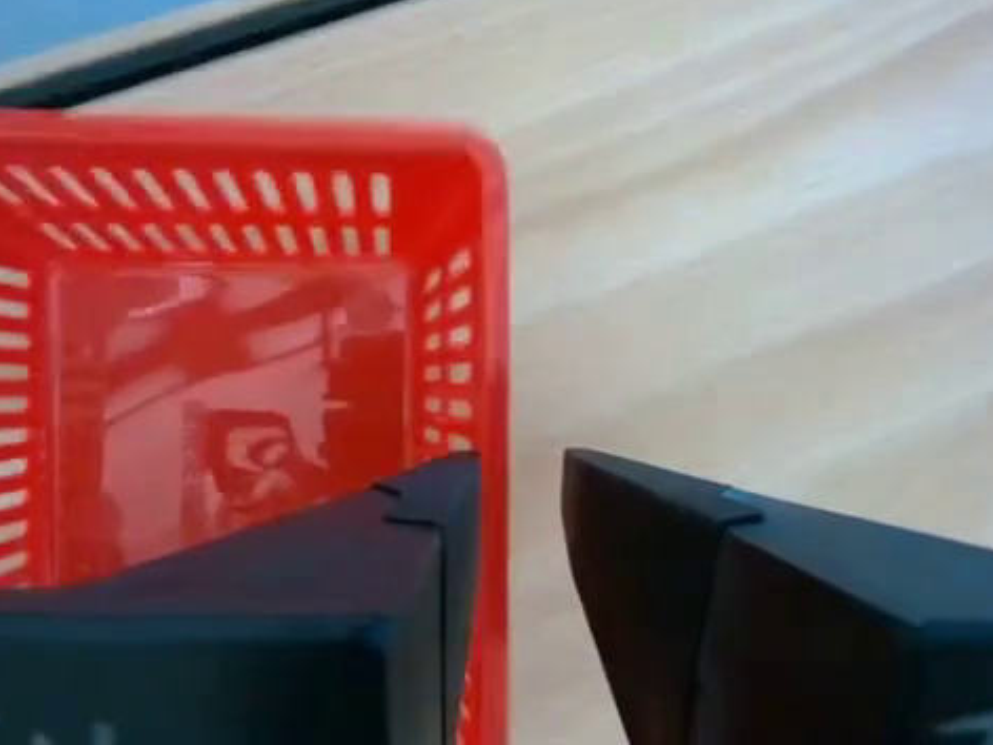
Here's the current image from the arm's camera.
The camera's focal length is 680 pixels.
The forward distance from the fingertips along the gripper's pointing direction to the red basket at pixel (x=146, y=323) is 6.7 cm.
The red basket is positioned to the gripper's left.
